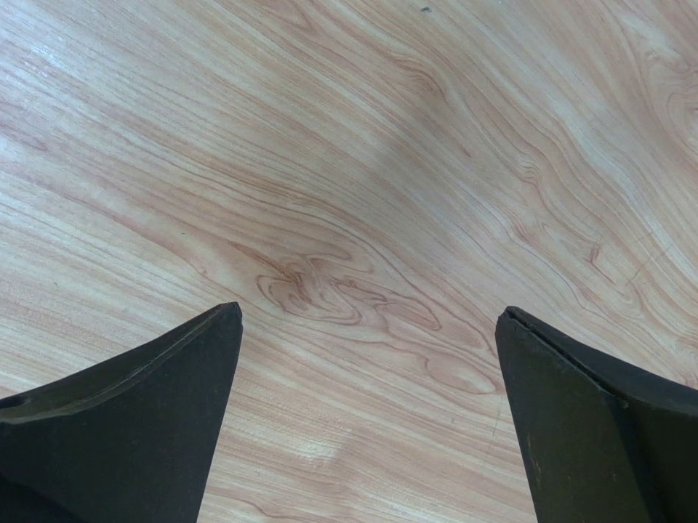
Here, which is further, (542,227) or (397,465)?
(397,465)

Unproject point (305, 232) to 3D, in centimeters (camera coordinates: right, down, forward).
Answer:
(-1.6, -1.1, 17.7)

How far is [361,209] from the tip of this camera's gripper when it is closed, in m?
0.046

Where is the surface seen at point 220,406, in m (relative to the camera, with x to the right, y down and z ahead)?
(-0.036, 0.041, 0.134)

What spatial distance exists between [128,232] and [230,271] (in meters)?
0.037

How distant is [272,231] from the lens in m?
0.175

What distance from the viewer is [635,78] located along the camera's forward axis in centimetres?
17.5

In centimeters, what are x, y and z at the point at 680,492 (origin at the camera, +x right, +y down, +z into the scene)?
(4.4, 3.1, 6.1)

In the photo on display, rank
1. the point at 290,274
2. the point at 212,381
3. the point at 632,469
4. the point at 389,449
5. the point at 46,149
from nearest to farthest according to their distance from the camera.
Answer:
the point at 632,469
the point at 212,381
the point at 46,149
the point at 290,274
the point at 389,449

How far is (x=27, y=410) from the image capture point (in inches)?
2.82

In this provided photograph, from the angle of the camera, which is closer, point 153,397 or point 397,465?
point 153,397

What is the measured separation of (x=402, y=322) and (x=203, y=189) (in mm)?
97

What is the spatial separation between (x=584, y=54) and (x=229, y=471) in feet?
0.756

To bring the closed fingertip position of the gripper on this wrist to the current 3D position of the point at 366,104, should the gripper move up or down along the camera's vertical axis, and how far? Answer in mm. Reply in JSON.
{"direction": "up", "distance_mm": 71}

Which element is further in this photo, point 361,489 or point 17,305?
point 361,489

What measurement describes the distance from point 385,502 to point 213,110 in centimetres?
21.1

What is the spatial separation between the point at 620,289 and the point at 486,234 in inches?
3.23

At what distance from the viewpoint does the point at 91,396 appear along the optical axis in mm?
80

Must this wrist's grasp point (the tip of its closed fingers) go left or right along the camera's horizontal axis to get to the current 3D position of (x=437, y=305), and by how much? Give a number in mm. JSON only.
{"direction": "right", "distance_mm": 33}

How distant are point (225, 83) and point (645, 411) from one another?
0.466ft

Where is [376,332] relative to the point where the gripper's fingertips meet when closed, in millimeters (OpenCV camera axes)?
(6, 14, 52)

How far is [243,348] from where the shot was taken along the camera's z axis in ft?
0.633

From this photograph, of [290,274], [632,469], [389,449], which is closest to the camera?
[632,469]

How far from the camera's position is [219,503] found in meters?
0.226

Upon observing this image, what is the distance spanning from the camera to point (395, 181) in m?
0.175

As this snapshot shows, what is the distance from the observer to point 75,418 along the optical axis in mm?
70

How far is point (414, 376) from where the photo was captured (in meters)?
0.216
